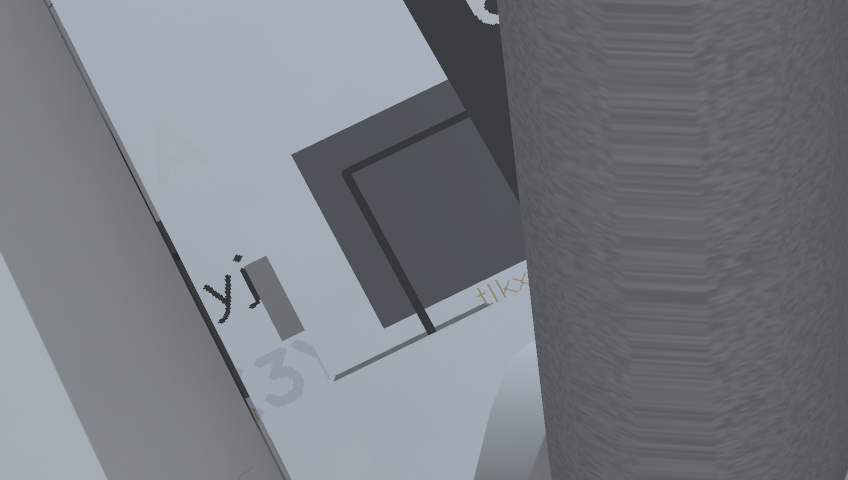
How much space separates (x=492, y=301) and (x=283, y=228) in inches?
1.95

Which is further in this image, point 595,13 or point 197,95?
point 197,95

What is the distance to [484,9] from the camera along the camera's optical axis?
752mm

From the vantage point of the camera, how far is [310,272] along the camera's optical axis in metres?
0.73

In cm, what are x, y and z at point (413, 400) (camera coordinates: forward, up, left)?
(70.9, -3.3, 0.2)

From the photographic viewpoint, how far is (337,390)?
0.71 meters

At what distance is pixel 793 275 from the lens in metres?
0.42

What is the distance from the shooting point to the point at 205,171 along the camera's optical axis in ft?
2.44

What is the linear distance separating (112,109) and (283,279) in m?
0.06

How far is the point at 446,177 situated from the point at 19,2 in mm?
123

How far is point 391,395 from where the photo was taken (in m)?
0.71

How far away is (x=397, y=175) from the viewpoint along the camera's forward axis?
28.95 inches

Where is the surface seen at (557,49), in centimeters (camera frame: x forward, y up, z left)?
(38.8, 2.2, -1.5)

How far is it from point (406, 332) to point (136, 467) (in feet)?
0.22

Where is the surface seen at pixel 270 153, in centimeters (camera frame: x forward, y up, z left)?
(74.3, 1.9, 3.3)

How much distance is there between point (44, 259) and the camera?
75.9 centimetres

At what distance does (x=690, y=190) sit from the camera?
39.9cm

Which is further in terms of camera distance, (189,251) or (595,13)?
(189,251)

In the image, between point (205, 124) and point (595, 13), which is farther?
point (205, 124)

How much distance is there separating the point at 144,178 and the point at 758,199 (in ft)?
1.17

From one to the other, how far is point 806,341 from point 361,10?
0.34 metres
